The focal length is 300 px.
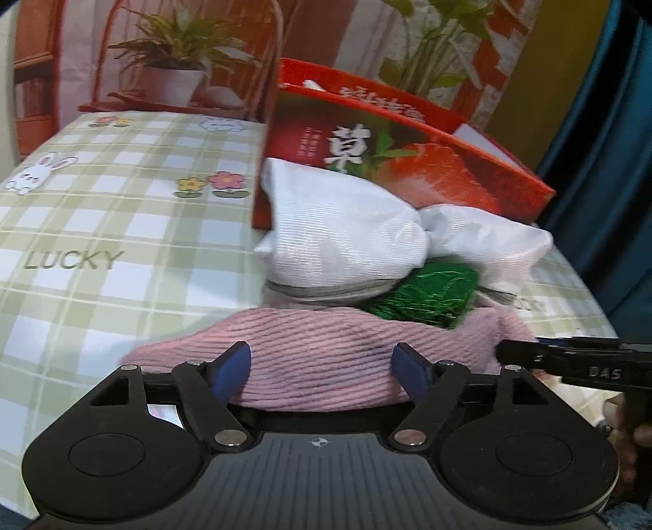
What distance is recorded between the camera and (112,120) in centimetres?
35.1

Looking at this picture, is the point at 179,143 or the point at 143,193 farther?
the point at 179,143

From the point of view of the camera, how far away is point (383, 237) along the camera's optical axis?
0.188 meters

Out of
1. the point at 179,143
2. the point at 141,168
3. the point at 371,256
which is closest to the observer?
the point at 371,256

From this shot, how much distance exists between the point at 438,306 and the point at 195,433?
16.6 centimetres

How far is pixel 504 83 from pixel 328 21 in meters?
0.415

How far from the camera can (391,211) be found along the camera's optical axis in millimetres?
213

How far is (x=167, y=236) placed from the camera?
0.218m

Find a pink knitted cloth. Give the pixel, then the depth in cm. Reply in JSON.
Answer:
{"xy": [326, 351], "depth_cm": 13.9}

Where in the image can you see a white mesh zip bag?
(346, 241)

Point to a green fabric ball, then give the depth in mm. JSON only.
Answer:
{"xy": [432, 298], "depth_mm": 189}

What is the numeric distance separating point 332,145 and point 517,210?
200 mm

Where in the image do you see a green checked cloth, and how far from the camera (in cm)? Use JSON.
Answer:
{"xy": [101, 228], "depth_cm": 20.1}

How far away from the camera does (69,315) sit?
14.4 centimetres

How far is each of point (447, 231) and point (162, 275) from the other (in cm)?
21.5

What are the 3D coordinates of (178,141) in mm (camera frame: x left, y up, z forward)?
(182, 171, 338)

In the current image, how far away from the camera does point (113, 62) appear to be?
408 millimetres

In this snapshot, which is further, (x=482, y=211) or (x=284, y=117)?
(x=482, y=211)

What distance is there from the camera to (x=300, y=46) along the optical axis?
46.1 centimetres

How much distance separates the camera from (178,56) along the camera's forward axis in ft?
1.435

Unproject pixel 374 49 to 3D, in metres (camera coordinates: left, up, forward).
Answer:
(-0.107, 0.435, 0.469)
